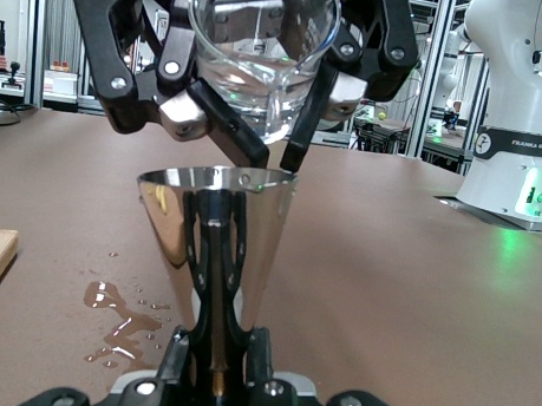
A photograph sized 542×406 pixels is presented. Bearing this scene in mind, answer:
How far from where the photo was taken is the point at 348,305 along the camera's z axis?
387mm

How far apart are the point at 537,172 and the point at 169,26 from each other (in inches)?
29.45

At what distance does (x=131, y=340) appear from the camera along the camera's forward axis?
285 mm

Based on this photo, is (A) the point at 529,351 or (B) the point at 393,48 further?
(A) the point at 529,351

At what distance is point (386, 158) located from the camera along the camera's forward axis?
1.40 meters

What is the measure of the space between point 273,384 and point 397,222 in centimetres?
58.7

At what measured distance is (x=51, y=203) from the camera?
0.51m

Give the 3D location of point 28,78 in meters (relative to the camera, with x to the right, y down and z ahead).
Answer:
(-0.685, -0.353, 1.242)

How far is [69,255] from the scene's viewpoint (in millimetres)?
385

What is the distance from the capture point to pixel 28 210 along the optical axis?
18.48 inches

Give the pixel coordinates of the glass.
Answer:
[265,40]

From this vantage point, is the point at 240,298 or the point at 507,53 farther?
the point at 507,53

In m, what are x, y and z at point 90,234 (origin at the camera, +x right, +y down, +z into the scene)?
(-0.175, 0.030, 0.437)

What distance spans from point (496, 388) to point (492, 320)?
11.3 centimetres

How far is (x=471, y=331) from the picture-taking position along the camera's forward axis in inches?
14.90

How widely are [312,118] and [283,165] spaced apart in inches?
0.92

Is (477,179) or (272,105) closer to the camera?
(272,105)

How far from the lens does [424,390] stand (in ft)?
0.95
